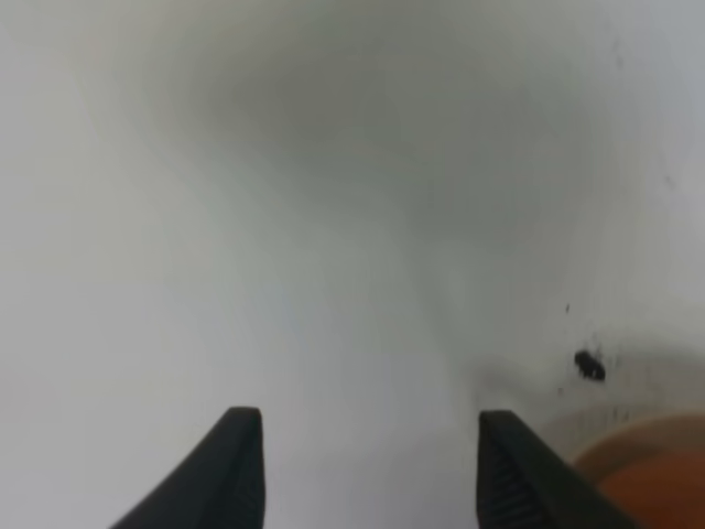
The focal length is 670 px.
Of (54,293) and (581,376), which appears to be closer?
(581,376)

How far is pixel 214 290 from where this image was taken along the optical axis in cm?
25.3

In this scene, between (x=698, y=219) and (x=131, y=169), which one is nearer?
(x=698, y=219)

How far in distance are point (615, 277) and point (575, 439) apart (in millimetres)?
56

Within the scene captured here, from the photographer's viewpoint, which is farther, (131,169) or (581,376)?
(131,169)

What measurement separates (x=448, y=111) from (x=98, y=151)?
13.5 centimetres

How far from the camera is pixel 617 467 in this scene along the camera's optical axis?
0.21 meters

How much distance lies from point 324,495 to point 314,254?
0.09 m

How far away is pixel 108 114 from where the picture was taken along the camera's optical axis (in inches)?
10.26

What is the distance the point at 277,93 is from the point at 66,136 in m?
0.09

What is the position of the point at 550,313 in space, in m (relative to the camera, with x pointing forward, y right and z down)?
(0.230, 0.068, 0.018)

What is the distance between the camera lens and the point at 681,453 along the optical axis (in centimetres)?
21.4

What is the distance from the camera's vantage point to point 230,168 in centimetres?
25.1

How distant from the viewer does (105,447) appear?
263 millimetres

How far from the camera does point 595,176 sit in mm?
226

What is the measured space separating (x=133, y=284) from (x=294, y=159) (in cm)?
8.0

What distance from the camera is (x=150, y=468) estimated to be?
0.26 m

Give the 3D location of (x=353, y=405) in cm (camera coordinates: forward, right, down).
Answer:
(24.4, 0.1, 5.2)

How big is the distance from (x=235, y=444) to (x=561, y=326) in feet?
0.51

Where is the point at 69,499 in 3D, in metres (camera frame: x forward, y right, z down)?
(0.266, -0.111, 0.094)

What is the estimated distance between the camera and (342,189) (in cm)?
24.3
